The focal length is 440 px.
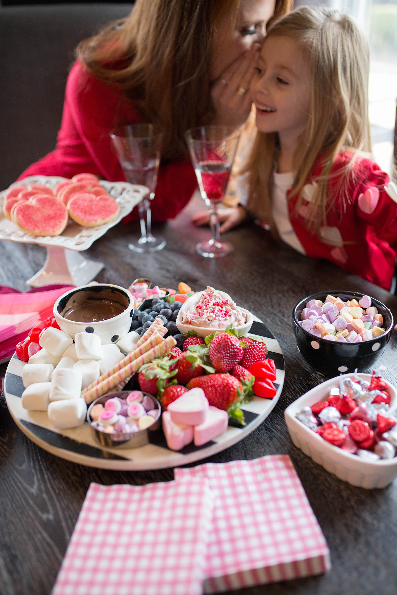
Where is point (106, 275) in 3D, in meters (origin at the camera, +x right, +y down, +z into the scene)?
(-0.29, -0.07, 1.35)

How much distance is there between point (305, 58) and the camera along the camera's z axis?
4.23ft

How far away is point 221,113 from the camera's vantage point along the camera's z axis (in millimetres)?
1770

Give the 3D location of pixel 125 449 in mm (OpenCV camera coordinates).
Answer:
(-116, 242, 694)

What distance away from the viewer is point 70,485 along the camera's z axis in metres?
0.70

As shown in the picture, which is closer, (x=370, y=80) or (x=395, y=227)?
(x=395, y=227)

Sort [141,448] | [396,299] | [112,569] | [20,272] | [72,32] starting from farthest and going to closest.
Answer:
1. [72,32]
2. [20,272]
3. [396,299]
4. [141,448]
5. [112,569]

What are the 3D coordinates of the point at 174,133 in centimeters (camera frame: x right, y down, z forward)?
(-9, -64, 171)

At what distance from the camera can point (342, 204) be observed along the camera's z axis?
1.38 metres

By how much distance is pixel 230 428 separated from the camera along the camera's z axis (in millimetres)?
724

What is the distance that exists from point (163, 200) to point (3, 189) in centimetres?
127

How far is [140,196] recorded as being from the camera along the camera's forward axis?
134cm

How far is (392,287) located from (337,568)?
1.06 metres

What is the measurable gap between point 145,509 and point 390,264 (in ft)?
3.66

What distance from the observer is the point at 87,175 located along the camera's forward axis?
58.0 inches

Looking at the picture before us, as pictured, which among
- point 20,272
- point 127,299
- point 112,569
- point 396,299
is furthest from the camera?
point 20,272

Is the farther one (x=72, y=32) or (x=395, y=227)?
(x=72, y=32)

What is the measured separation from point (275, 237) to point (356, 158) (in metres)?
0.38

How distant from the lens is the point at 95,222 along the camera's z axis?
1225 mm

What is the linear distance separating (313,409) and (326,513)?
0.16 meters

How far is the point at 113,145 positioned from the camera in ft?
5.21

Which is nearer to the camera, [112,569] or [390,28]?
[112,569]

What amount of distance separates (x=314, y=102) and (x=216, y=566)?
125 cm
